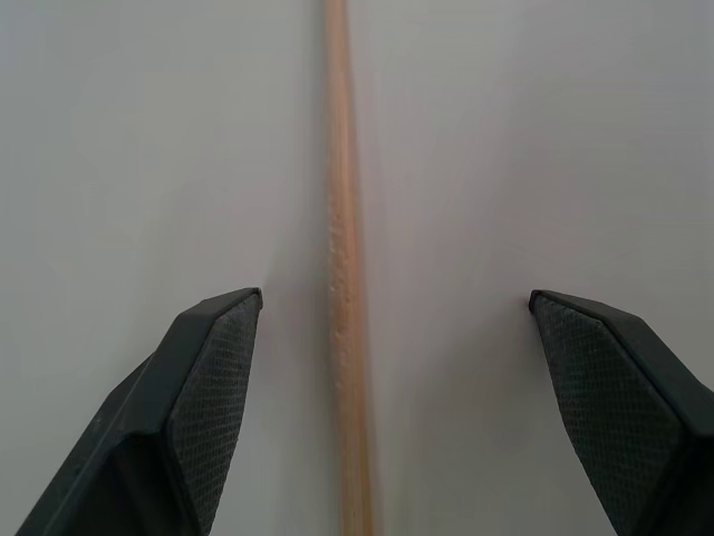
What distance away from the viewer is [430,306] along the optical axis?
0.102m

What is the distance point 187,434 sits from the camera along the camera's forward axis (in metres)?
0.062

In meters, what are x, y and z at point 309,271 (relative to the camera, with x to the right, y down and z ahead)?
(-0.010, 0.001, 0.105)

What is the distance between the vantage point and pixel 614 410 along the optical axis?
6.9cm

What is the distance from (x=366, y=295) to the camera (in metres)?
0.103

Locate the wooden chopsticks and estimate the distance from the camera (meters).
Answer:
(340,278), 0.101 meters

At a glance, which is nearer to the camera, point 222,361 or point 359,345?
point 222,361

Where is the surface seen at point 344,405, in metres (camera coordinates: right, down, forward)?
(-0.002, 0.029, 0.094)

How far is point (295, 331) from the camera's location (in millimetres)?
102

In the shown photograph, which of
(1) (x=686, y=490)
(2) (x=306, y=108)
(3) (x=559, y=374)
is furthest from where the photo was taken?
(2) (x=306, y=108)

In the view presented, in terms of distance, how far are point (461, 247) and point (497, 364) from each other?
28 millimetres

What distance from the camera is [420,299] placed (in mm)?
102

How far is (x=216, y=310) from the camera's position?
78 millimetres

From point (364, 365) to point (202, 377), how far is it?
0.041 metres

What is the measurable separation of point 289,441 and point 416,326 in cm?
3.8

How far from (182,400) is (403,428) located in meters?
0.051

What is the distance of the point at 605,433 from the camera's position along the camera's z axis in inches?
2.83
